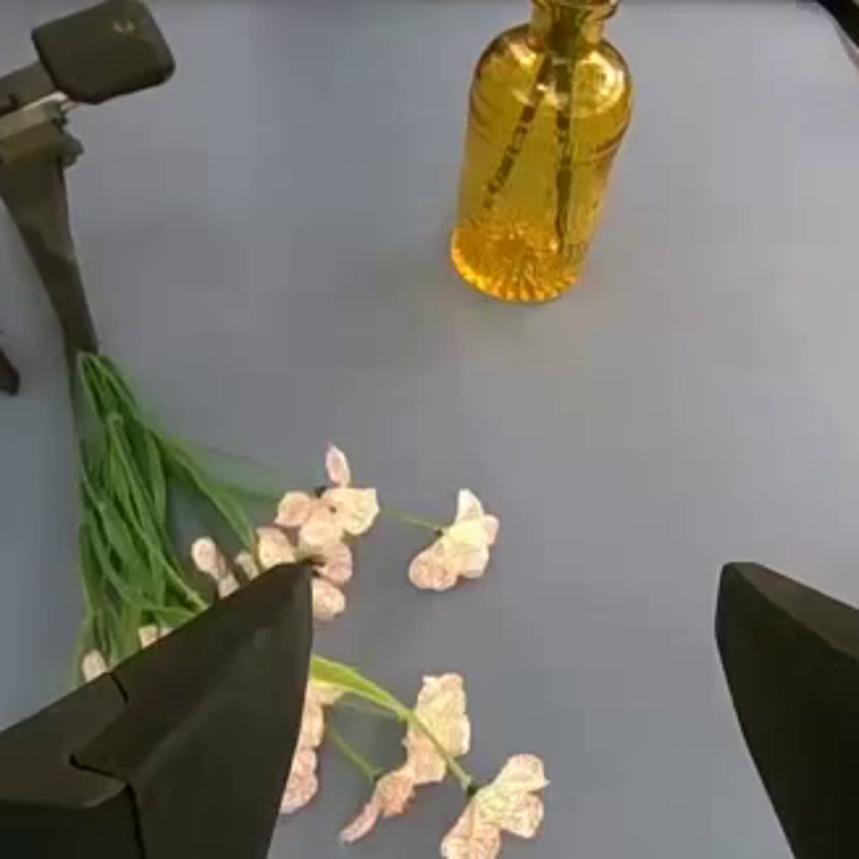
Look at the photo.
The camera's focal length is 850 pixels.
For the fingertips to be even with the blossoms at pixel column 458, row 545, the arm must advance 169 mm.
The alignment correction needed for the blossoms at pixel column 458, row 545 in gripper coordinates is 9 mm left and 73 mm down.
